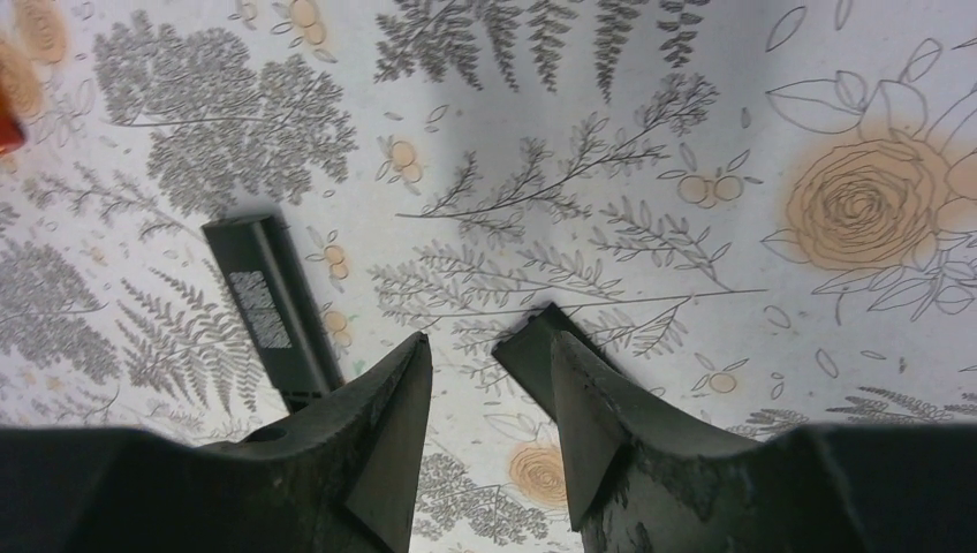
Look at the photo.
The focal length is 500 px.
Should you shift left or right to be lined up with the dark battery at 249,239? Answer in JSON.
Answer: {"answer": "left"}
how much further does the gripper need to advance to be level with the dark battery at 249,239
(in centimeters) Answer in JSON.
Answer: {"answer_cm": 7.1}
